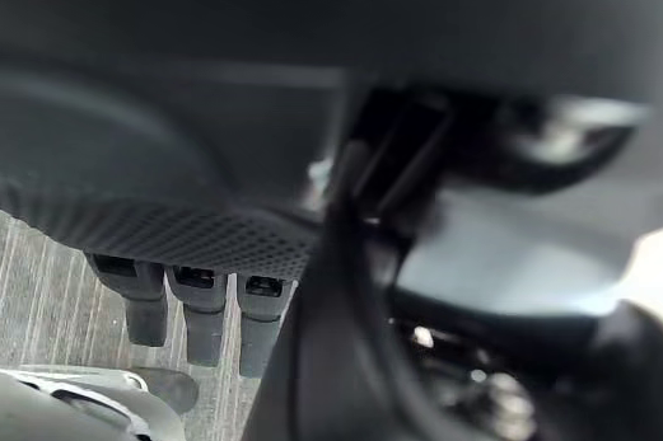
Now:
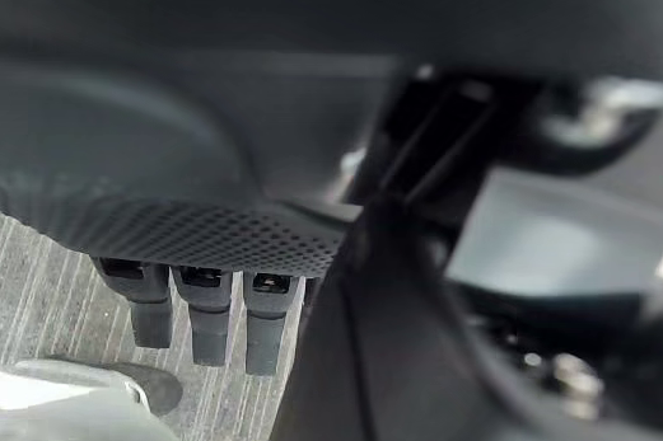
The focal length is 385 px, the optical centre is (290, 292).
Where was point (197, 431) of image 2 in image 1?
[218, 427]
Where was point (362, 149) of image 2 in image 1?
moved
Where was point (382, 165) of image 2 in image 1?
on the gripper
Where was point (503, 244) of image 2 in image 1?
moved
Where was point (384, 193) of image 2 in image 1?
on the gripper
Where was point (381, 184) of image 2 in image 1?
on the gripper
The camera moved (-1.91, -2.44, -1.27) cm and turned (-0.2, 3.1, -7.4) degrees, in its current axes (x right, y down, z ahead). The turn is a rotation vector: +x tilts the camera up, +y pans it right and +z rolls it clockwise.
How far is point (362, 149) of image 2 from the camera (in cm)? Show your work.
Same point in image 1: it moved, so can't triangulate
Estimated depth ~ 5.5 cm
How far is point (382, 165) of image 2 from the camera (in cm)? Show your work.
Same point in image 1: it moves with the camera, so can't triangulate
Estimated depth ~ 5.8 cm
